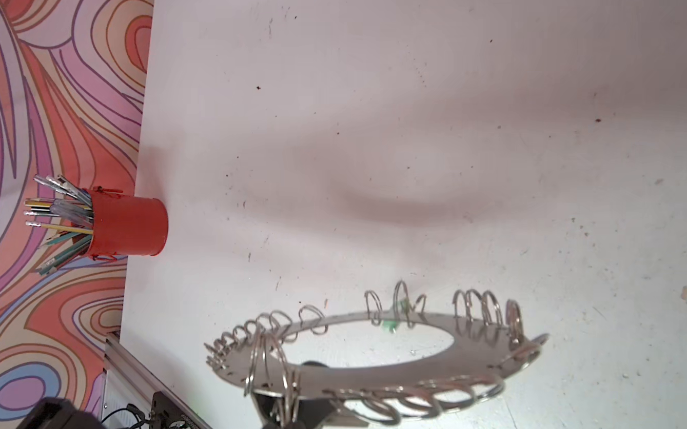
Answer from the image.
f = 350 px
### Check the photo: how much farther is the spot at pixel (184, 31) than the spot at pixel (545, 15)? Roughly is fine.
246 millimeters

### Guess how far the green tag at (407, 305) is from the lens. Roughly is fine.
307 millimeters

### Please tell me the depth of the spot at pixel (305, 282) as seen from the camera. Roughly is fine.
372 millimeters

### Checking: how far is the spot at pixel (51, 182) from my camera right now? Roughly is fine.
432 millimeters

### Q: distance between the green tag at (407, 305) and the spot at pixel (184, 31)? Roughly is fine.
516 millimeters

### Please report the distance between the lens and the spot at pixel (43, 85). Roughly is fine.
495 millimeters

